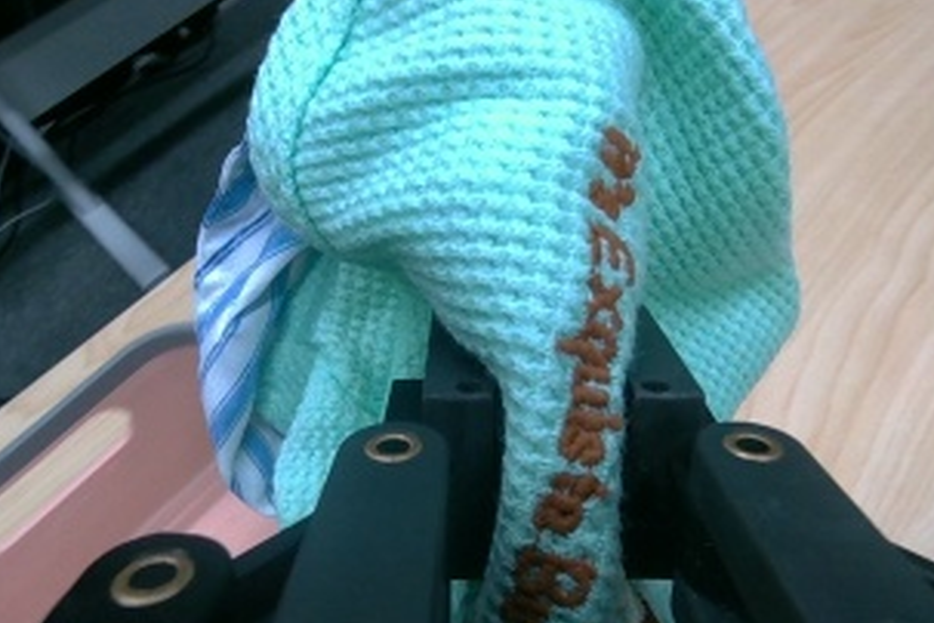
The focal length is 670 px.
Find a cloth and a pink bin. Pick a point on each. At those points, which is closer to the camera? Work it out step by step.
Cloth: at (513, 217), depth ≈ 8.1 cm
Pink bin: at (1, 541), depth ≈ 28.6 cm
Comparison: 8.1 < 28.6
Closer to the camera: cloth
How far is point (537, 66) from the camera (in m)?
0.082
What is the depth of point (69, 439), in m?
0.285
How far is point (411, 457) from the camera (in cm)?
7.4
